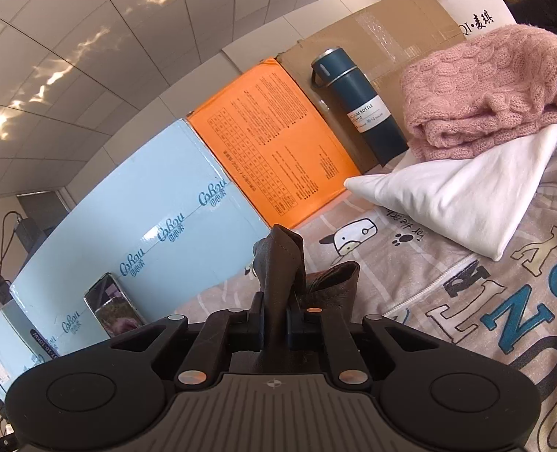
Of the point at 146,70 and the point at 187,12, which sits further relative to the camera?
the point at 146,70

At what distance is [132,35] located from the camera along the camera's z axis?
1890 mm

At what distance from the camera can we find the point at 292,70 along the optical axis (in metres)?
0.45

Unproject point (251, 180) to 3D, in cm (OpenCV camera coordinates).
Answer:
(-4.8, -8.3, 49.6)

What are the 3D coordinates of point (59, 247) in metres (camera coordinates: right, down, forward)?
(-0.371, 0.034, 0.353)

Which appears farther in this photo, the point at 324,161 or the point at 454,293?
the point at 324,161

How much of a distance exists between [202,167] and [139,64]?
3.08m

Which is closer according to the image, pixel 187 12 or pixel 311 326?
pixel 311 326

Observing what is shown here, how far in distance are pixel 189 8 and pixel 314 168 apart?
288.1 cm

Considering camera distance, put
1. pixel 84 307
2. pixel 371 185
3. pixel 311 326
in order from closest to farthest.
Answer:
pixel 311 326 → pixel 371 185 → pixel 84 307

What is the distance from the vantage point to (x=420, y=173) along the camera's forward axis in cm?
21.7

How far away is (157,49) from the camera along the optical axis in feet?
8.04

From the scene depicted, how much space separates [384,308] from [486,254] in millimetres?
83

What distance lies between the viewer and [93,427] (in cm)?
3.3

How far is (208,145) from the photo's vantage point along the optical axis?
47.4 cm

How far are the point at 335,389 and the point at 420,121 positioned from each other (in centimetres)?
24.8

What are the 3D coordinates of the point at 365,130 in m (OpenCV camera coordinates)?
(0.144, -0.158, 0.418)

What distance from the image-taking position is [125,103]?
3028 mm

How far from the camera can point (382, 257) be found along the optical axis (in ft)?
0.75

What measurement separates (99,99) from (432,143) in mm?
3463

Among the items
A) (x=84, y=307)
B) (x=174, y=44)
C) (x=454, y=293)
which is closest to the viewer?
(x=454, y=293)

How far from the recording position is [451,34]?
0.40 meters

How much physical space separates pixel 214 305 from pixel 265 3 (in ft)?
13.37
